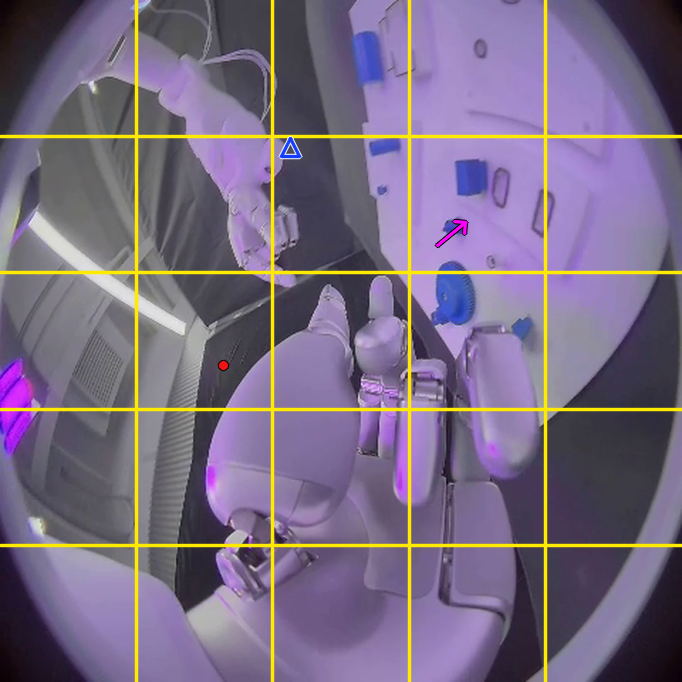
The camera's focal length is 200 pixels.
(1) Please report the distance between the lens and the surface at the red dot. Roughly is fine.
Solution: 1101 mm
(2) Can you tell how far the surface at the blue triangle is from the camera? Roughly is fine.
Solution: 790 mm
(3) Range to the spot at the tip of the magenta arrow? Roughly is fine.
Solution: 154 mm
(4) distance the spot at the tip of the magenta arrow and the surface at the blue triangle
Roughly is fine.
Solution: 1043 mm
